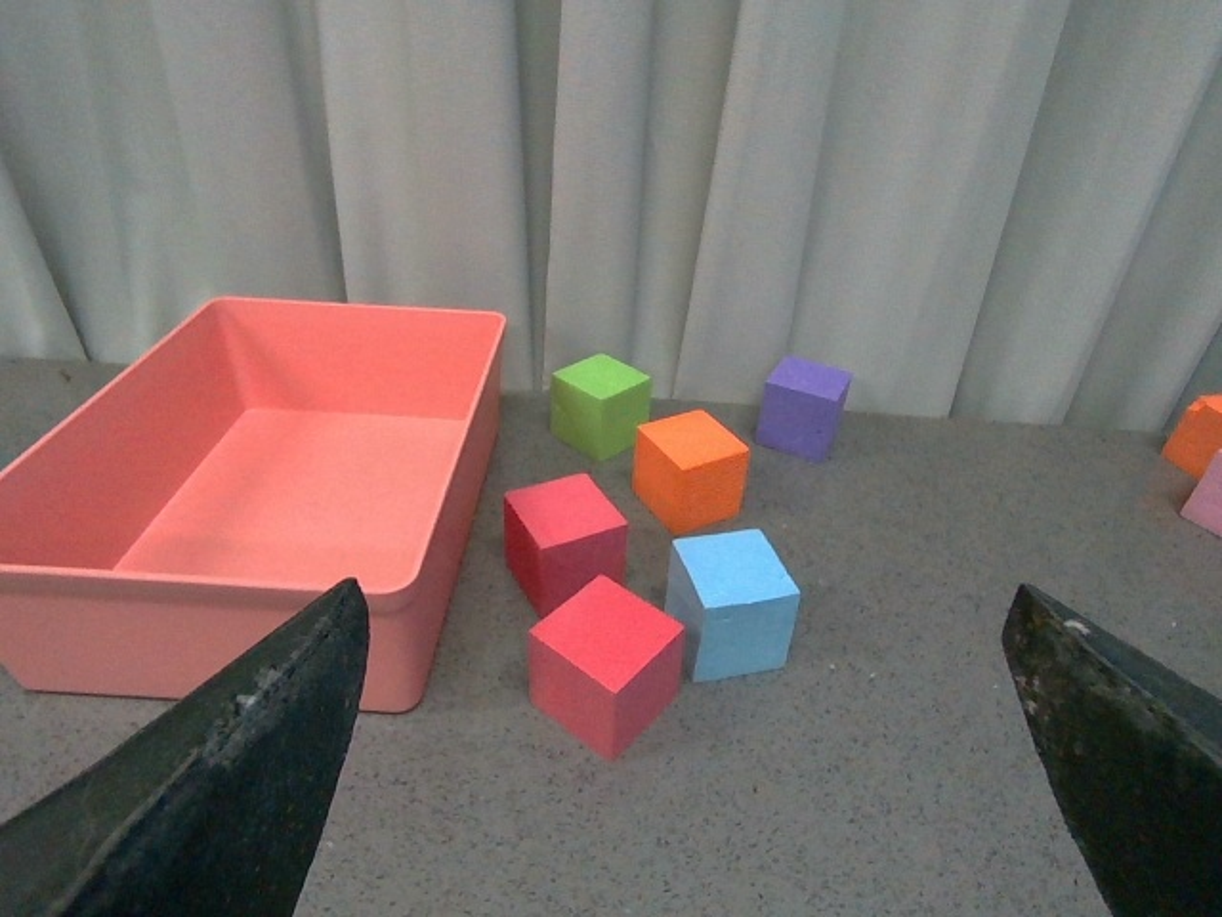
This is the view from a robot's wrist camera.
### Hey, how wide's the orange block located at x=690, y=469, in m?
Around 0.091 m, I'd say.

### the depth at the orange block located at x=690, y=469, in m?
Maybe 0.529 m.

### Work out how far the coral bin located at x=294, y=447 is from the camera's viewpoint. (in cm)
About 62.2 cm from the camera.

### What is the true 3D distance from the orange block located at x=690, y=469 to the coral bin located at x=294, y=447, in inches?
The distance is about 12.9 in.

